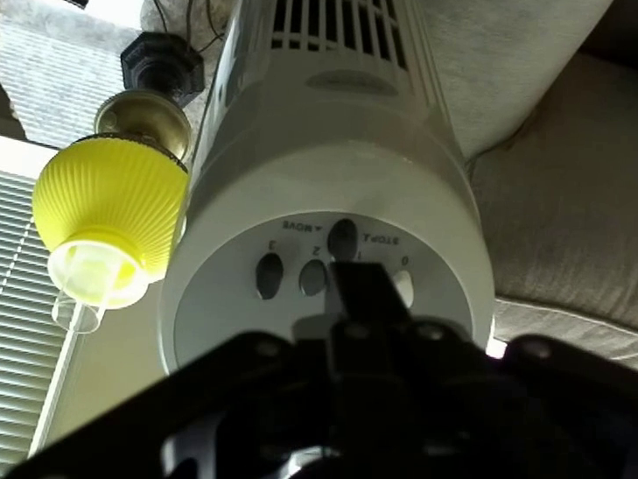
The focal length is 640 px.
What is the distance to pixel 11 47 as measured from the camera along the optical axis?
3.160ft

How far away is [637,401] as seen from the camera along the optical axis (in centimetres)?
11.3

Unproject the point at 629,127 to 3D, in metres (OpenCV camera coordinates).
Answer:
(0.453, -0.166, 1.017)

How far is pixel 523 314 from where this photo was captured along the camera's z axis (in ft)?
3.125

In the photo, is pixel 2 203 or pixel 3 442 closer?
pixel 3 442

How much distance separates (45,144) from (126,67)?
0.278 m

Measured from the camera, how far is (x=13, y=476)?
0.083m

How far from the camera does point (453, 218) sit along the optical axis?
0.848ft

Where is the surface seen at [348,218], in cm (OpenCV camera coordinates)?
(1.1, -0.8, 25.5)

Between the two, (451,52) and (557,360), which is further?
(451,52)

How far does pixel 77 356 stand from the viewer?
0.962m

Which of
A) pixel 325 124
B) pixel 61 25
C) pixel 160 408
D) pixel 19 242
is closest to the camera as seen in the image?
pixel 160 408

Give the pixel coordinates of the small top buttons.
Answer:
[313,278]

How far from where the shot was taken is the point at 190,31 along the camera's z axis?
0.955 m

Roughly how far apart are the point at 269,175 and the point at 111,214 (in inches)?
18.51

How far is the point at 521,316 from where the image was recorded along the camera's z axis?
3.136 feet

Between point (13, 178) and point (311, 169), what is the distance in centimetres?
107.6

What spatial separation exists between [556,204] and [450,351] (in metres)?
0.865
